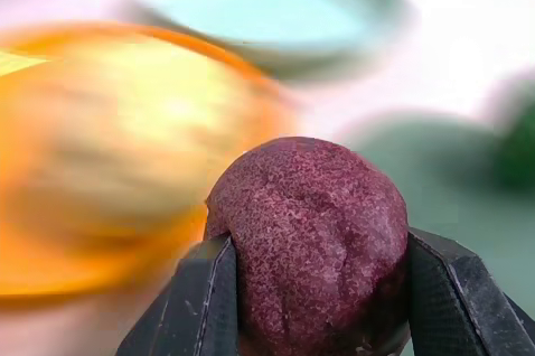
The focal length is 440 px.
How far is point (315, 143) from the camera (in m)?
0.108
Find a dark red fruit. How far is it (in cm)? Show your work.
Location: (313, 261)
Endpoints: (238, 284), (407, 236)
Span in pixels = √((407 - 238)² + (284 - 236)²) = 176 px
Physical span ≈ 3.8 cm
Distance = focal length × physical span / span in pixels = 440 × 3.8 / 176 = 9.5 cm
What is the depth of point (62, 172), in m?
0.148
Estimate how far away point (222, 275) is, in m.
0.082
